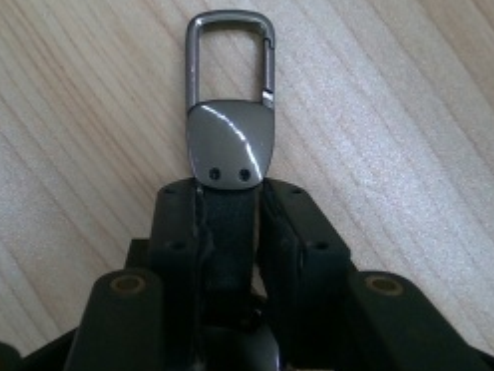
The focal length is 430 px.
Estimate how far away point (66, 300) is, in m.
0.11
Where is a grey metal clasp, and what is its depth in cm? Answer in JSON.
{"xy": [230, 124], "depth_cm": 8.5}
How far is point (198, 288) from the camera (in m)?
0.07
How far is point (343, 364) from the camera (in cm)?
6.8
